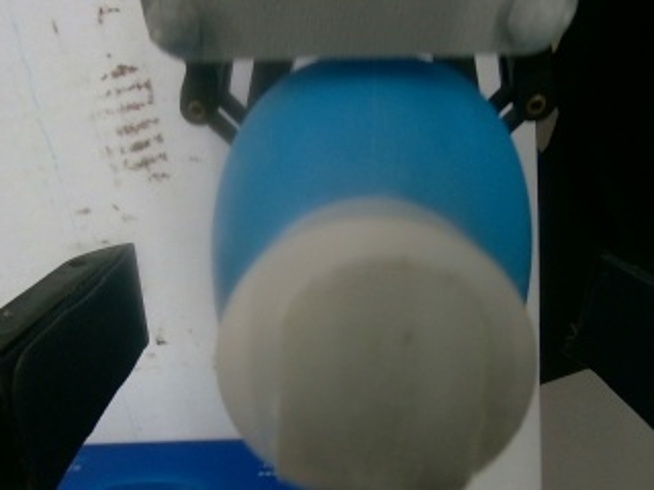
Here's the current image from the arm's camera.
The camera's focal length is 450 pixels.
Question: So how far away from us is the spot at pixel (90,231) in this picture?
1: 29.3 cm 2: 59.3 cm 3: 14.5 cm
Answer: 1: 29.3 cm

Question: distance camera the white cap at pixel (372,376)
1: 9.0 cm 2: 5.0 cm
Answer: 2: 5.0 cm

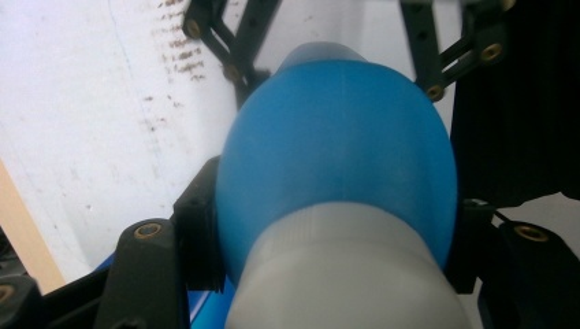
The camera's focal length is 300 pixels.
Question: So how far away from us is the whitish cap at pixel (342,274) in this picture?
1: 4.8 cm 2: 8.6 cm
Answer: 1: 4.8 cm

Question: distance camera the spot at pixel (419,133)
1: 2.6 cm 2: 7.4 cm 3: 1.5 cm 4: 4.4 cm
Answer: 2: 7.4 cm

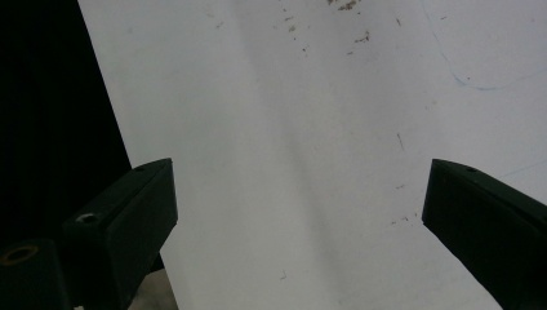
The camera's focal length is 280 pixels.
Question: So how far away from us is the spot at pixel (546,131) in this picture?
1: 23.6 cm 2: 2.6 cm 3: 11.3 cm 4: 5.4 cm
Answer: 1: 23.6 cm

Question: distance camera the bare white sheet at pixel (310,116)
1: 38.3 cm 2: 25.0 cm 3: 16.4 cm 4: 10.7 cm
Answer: 2: 25.0 cm

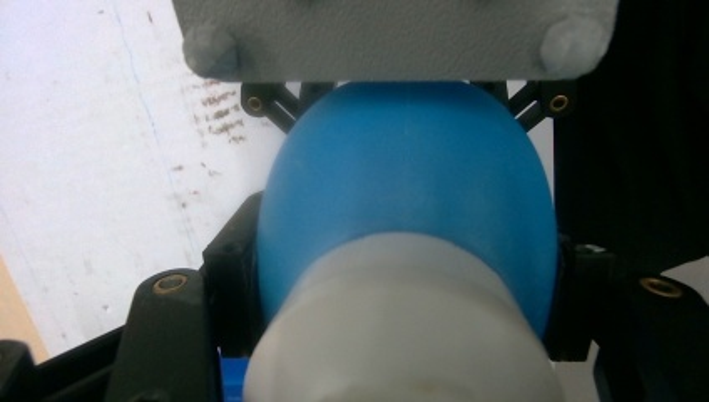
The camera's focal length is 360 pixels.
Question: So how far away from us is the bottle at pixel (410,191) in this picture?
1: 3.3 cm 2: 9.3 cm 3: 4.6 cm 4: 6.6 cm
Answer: 4: 6.6 cm

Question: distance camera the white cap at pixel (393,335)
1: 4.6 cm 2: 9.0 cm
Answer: 1: 4.6 cm

